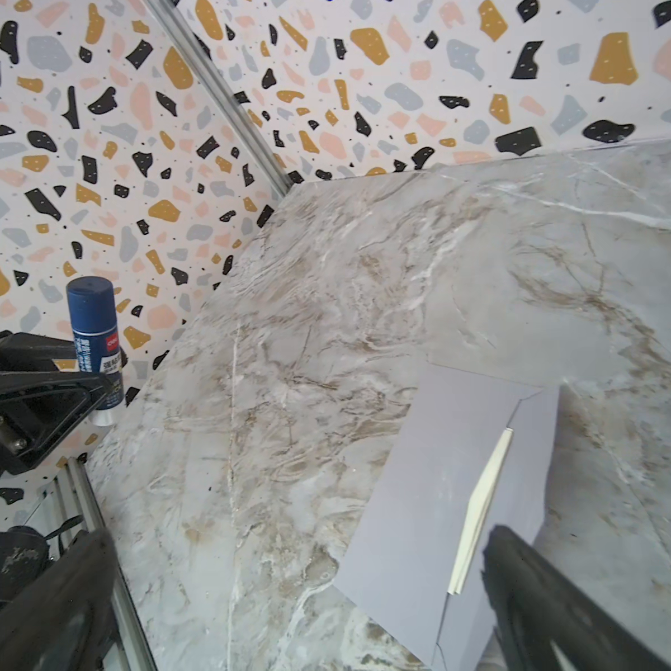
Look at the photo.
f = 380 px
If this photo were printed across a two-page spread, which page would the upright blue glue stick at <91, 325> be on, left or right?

Left

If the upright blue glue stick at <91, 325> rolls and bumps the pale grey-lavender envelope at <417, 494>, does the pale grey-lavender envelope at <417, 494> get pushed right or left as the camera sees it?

Right

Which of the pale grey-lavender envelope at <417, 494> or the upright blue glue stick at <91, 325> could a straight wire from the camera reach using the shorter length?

The upright blue glue stick

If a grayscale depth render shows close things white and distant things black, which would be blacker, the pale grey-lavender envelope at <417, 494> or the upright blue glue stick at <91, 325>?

The pale grey-lavender envelope

